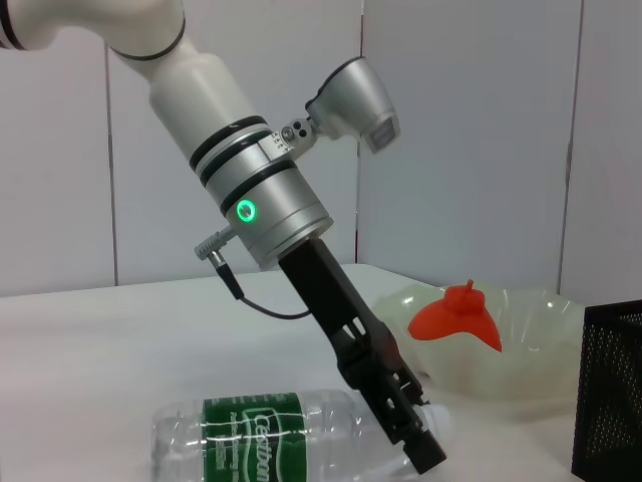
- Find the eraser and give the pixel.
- I don't see the eraser anywhere in the frame.
